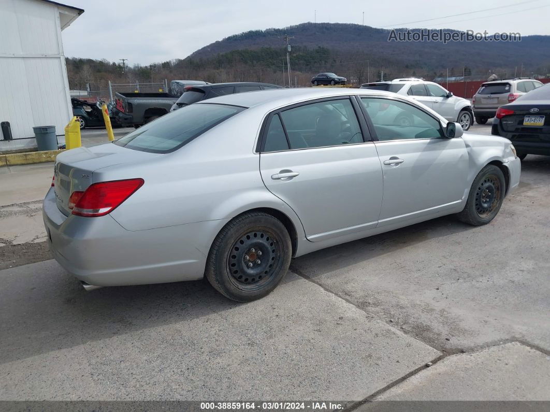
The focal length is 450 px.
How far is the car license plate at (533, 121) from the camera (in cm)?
754.3
